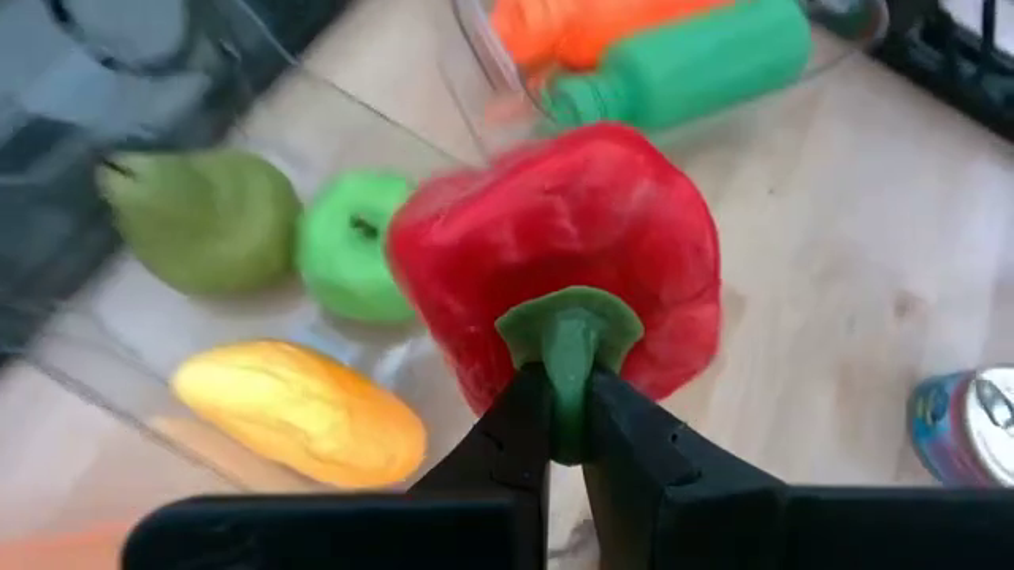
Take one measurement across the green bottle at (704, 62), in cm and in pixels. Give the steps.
Physical size ≈ 18.1 cm
Opposite edges: (551, 116), (808, 26)
Size in the image = √((808 − 551)² + (116 − 26)²) = 272 px
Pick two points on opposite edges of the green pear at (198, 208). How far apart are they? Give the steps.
Physical size ≈ 6.6 cm
Opposite edges: (197, 153), (202, 294)
Size in the image = √((202 − 197)² + (294 − 153)²) = 141 px
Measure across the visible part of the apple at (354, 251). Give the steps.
Physical size ≈ 7.2 cm
Opposite edges: (354, 171), (354, 319)
Size in the image = 319 − 171 = 148 px
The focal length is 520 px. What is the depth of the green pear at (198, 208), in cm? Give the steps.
Distance from the camera = focal length × physical size / size in the image = 520 × 6.6 / 141 = 24.3 cm
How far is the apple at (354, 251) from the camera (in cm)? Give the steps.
Distance from the camera = focal length × physical size / size in the image = 520 × 7.2 / 148 = 25.3 cm
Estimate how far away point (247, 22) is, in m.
0.317
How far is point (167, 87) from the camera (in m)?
0.303
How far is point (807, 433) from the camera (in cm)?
33.2
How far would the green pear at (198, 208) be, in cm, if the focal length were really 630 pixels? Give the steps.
Distance from the camera = focal length × physical size / size in the image = 630 × 6.6 / 141 = 29.5 cm
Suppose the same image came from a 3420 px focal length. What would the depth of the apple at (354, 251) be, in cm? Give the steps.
Distance from the camera = focal length × physical size / size in the image = 3420 × 7.2 / 148 = 166.4 cm
